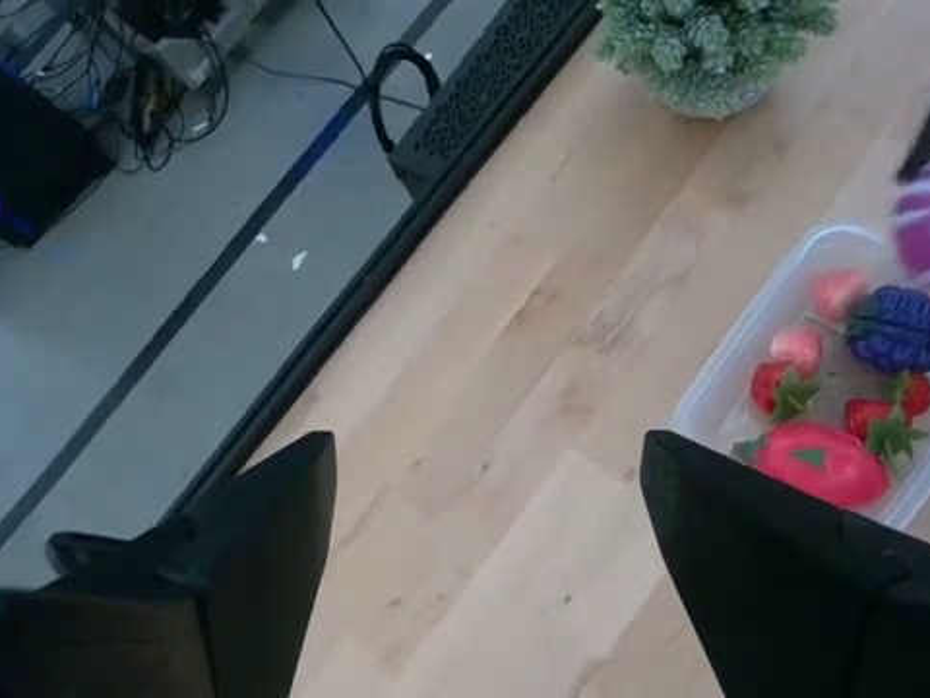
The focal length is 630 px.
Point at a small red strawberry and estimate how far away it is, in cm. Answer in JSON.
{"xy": [907, 388], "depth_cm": 34.8}
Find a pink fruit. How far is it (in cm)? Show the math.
Pixel: (839, 284)
Edges: (838, 270), (838, 320)
Apparent span = 320 - 270 = 50 px
Actual span ≈ 3.1 cm
Depth = focal length * actual span / apparent span = 630 * 3.1 / 50 = 39.1 cm
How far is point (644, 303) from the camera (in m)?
0.447
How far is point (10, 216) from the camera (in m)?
2.153
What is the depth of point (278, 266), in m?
1.746
